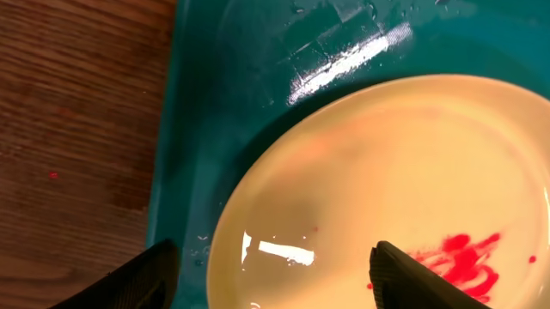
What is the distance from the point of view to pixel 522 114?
0.119 m

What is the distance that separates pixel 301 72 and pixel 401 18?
48 millimetres

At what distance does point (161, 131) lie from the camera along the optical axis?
0.126 metres

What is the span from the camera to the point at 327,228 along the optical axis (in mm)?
138

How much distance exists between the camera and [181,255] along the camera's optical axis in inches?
5.60

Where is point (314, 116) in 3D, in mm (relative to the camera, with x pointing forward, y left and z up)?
(118, -16, 16)

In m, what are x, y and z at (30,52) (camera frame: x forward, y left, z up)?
(0.115, 0.102, 0.043)

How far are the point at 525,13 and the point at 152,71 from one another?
16.2cm

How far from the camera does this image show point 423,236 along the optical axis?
14.3 centimetres

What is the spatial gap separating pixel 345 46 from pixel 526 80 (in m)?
0.087

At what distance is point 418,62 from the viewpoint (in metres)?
0.123

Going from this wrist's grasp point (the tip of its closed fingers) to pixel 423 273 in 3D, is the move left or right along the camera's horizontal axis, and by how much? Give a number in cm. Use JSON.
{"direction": "right", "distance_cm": 3.8}

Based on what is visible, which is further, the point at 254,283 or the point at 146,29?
the point at 254,283

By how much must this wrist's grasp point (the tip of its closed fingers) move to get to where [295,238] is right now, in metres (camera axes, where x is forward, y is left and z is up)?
(0.043, -0.010, -0.007)

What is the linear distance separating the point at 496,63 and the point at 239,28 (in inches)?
4.53

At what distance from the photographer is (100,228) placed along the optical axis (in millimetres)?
138

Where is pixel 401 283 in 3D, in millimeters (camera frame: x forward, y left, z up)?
(76, -34, -35)

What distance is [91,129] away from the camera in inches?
4.90

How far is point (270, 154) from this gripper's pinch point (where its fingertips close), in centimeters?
4.4

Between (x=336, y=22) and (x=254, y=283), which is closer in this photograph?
(x=336, y=22)

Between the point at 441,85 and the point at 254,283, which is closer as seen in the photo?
the point at 441,85

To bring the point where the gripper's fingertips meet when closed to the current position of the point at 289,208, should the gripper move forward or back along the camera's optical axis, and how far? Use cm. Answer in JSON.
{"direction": "forward", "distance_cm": 3.8}

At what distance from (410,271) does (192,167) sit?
0.097m

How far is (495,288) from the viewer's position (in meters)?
0.153

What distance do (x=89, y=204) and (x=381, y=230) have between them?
5.70 inches
